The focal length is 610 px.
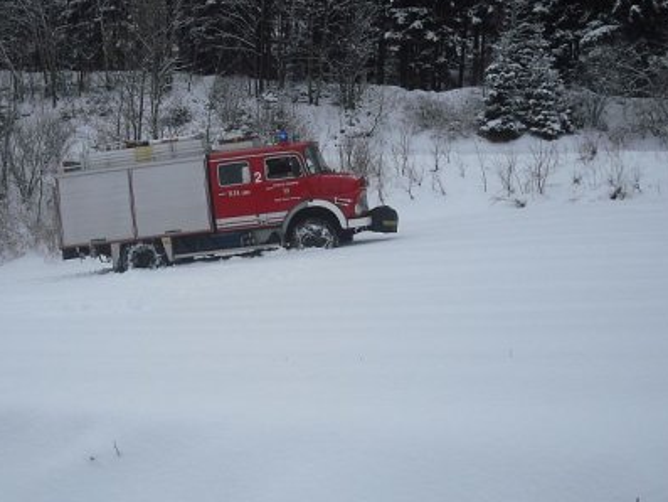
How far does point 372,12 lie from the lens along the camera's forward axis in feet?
95.5

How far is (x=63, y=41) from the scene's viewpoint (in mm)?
30137

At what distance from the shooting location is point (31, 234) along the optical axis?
57.2 feet

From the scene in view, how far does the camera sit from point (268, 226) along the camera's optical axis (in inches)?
546

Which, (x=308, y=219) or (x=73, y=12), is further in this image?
(x=73, y=12)

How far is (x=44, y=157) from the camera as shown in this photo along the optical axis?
2213 centimetres

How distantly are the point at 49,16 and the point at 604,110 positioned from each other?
2637cm

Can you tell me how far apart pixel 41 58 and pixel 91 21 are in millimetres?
3554

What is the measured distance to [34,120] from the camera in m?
25.8

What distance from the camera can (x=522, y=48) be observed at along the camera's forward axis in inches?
1022

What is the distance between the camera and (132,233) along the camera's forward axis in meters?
13.9

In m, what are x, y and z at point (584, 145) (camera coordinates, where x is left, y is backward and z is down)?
(-6.99, -18.04, -3.01)

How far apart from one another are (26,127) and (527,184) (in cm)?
2035

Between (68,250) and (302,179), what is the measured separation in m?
5.87

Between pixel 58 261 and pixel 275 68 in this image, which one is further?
pixel 275 68

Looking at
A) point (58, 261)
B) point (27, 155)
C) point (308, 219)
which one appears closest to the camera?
point (308, 219)

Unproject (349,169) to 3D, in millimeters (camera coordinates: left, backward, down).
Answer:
(-455, -19642, -2636)

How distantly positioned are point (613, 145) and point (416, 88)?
14902 mm

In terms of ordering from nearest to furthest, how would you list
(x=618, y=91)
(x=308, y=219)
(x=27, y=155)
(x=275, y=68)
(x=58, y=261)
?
(x=308, y=219) < (x=58, y=261) < (x=27, y=155) < (x=618, y=91) < (x=275, y=68)

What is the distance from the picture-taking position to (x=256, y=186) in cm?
1380

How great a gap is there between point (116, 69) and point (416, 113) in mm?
14699

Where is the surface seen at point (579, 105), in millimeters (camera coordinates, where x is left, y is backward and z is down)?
(-10264, -26876, -6208)

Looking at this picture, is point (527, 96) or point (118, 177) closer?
point (118, 177)
